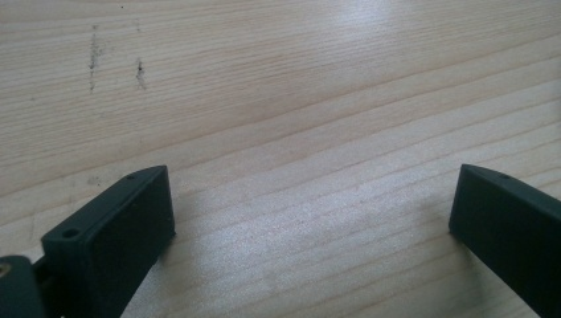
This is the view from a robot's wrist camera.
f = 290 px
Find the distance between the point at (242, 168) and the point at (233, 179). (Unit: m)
0.005 m

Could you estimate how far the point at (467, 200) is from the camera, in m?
0.077 m

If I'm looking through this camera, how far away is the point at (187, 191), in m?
0.104 m

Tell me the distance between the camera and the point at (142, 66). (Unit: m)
0.130 m

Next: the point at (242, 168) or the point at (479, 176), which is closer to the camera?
The point at (479, 176)

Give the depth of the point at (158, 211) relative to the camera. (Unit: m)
0.078 m

